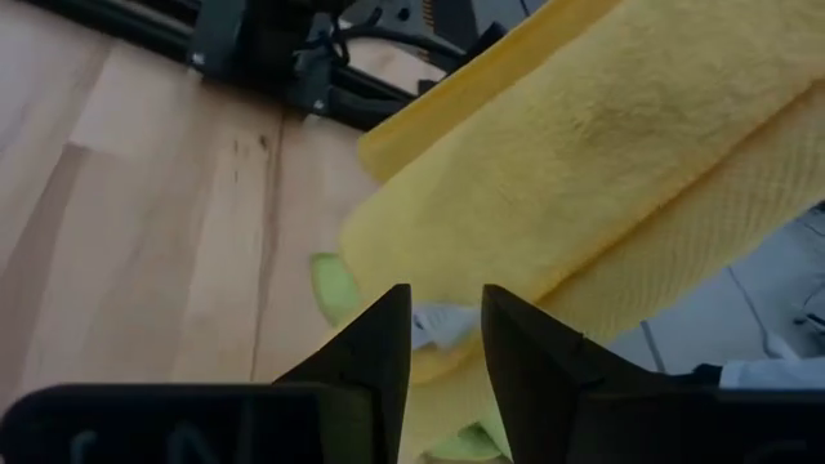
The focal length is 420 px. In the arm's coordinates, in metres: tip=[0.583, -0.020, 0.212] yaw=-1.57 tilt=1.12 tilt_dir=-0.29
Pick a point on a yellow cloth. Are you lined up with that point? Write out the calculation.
Yellow cloth: pixel (606, 169)
Where the gripper would land, going straight down: (252, 459)
Error right in the picture ≈ 0.036 m
Error up in the picture ≈ 0.043 m
Picture right, in the arm's axes = (cos(yaw), sin(yaw)) = (cos(-1.57), sin(-1.57)) = (0.001, -1.000)
Picture up, in the arm's axes = (-sin(yaw), cos(yaw)) = (1.000, 0.001)
Move = error right × picture right + error up × picture up = 0.036 × (0.001, -1.000) + 0.043 × (1.000, 0.001) = (0.043, -0.036) m
Goal = tip + move = (0.583, -0.020) + (0.043, -0.036) = (0.626, -0.056) m
Distance to move = √(0.043² + (-0.036)²) = 0.056 m
Lined up (within 0.02 m)? 0.056 ≥ 0.02, so no
